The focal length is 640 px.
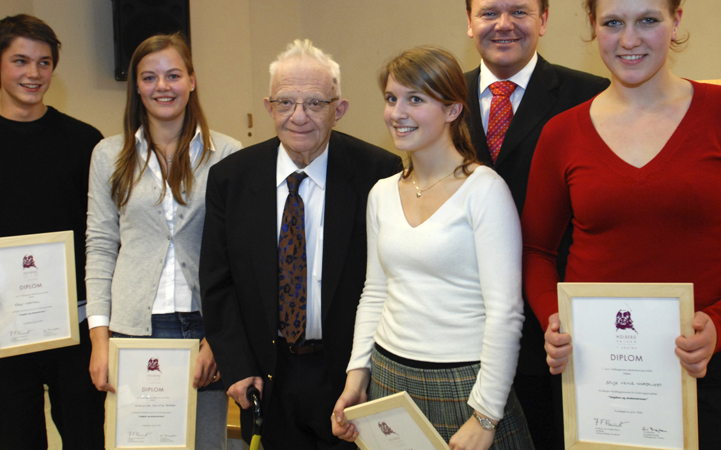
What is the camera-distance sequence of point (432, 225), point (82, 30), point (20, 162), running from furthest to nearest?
point (82, 30) → point (20, 162) → point (432, 225)

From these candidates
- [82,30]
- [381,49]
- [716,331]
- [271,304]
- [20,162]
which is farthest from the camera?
[381,49]

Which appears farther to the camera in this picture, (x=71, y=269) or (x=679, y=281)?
(x=71, y=269)

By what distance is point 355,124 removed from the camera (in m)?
5.64

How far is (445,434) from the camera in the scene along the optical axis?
1.57m

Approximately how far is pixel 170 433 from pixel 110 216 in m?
0.73

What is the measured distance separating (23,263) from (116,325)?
0.40m

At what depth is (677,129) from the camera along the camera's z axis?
1.38 meters

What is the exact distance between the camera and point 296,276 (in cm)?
192

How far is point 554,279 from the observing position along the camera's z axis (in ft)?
5.27

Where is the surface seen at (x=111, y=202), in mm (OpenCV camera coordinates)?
(-826, -75, 2129)

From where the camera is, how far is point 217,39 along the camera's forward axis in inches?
208

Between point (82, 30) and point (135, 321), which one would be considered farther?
point (82, 30)

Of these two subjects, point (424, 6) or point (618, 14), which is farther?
point (424, 6)

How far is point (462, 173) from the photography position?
161 centimetres

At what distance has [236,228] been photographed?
1.95 meters

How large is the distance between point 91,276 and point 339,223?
0.87m

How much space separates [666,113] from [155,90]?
4.94ft

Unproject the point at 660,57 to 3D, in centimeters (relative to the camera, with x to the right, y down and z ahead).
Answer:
(64, -36, 138)

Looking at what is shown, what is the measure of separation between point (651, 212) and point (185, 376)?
4.62 feet

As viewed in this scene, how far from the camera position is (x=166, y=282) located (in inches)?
80.9

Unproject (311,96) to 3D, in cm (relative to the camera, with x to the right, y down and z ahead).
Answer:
(-14, -38, 188)

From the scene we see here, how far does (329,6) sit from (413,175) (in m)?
4.31
